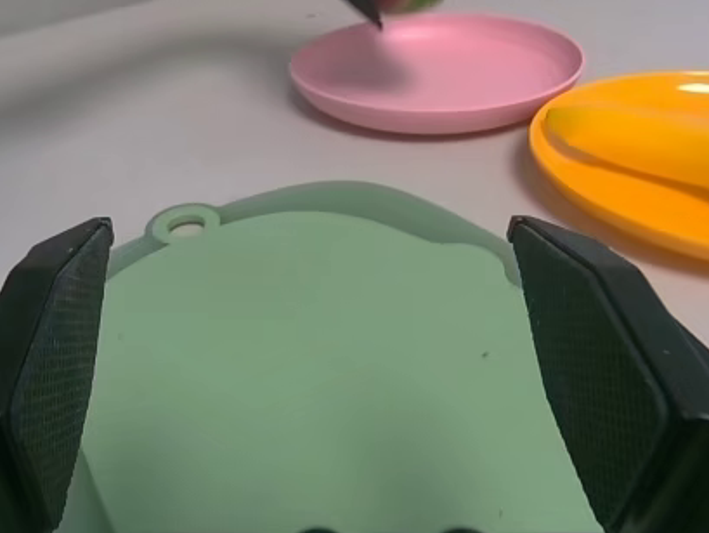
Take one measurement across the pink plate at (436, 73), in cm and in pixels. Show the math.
Real size: about 17.4 cm
Edges: (292, 73), (579, 73)
Size in the image = 579 - 292 = 287 px
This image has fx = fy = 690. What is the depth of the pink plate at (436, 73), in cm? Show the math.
Distance = focal length * real size / size in the image = 690 * 17.4 / 287 = 41.8 cm
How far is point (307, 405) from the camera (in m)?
0.225
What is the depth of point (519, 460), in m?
0.199
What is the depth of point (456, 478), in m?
0.196
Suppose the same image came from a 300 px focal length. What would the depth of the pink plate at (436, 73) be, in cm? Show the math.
Distance = focal length * real size / size in the image = 300 * 17.4 / 287 = 18.2 cm
